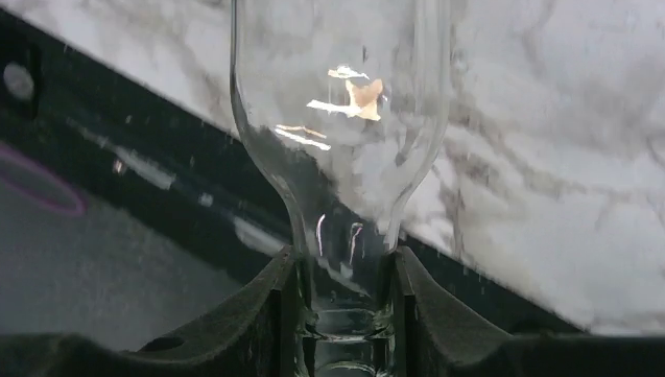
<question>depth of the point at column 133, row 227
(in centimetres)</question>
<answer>Around 41 cm.</answer>
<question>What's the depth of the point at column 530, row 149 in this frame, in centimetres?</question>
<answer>Around 24 cm.</answer>
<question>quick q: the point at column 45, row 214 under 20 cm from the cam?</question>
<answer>No.</answer>
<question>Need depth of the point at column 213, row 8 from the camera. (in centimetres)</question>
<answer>Around 29 cm.</answer>
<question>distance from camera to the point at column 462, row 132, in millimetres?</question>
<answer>Around 254 mm.</answer>
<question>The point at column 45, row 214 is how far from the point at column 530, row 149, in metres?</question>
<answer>Around 0.45 m.</answer>
